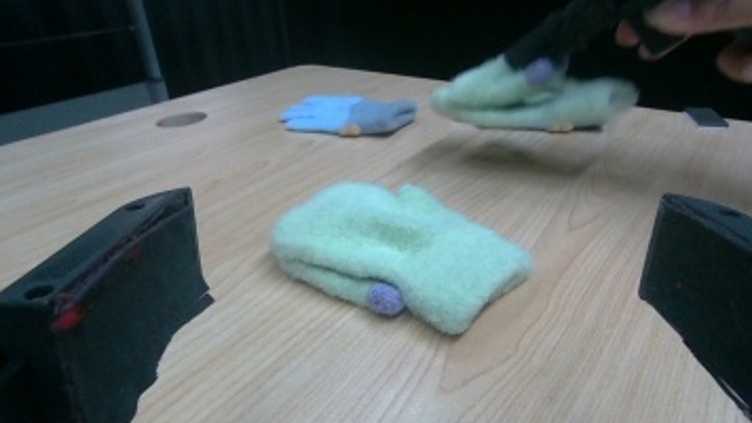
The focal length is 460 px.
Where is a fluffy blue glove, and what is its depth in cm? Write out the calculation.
Pixel: (345, 115)
Opposite edges: (282, 115), (415, 115)
Size in the image = 415 − 282 = 133 px
Real size ≈ 12.8 cm
Depth = focal length × real size / size in the image = 460 × 12.8 / 133 = 44.3 cm
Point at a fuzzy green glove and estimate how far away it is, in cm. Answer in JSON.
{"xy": [372, 244], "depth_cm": 20.8}
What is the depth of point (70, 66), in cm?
154.8
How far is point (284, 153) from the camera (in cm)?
36.5
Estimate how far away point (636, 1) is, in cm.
21.7
